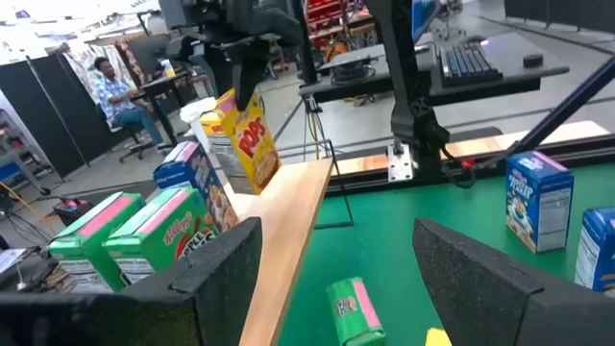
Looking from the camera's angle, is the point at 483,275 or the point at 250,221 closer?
the point at 483,275

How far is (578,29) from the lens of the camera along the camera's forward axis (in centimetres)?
402.3

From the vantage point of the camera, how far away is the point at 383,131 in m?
3.062

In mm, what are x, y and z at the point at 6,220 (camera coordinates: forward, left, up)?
(3153, 3110, -457)

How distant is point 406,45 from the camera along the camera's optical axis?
523mm

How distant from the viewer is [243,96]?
0.389m

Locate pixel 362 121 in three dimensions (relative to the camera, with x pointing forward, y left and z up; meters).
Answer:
(3.431, -0.578, 0.599)

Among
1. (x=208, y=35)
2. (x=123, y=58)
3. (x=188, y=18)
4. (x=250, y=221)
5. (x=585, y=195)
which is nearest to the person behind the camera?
(x=250, y=221)

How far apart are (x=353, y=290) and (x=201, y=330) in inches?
10.51

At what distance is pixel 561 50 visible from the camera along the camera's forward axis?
3731 mm

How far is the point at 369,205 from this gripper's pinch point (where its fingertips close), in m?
0.546

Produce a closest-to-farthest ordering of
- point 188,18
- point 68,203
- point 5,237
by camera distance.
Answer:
point 188,18
point 68,203
point 5,237

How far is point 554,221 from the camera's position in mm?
402

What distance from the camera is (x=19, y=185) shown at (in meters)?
3.970

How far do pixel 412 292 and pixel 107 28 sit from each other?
560.9 centimetres

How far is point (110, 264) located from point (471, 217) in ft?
1.702

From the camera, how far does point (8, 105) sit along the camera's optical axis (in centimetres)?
388.3

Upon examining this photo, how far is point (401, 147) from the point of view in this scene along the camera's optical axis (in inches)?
30.49

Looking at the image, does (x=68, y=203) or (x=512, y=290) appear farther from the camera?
(x=68, y=203)

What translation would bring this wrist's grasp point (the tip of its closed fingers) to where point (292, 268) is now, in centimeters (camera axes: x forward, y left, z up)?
(21.8, 2.9, -7.9)

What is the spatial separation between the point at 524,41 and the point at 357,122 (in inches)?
91.18

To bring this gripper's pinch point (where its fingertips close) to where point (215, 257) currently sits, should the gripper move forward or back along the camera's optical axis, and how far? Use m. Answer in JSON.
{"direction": "back", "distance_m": 0.035}

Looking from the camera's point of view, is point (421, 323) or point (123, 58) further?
point (123, 58)

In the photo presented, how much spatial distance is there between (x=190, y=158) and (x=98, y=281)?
0.158 m

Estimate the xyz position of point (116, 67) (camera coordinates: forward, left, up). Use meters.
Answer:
(4.111, 2.582, 1.443)

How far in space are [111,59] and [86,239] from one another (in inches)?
190.22

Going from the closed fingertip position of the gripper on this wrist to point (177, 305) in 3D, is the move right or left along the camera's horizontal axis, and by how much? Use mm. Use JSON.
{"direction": "left", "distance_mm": 33}
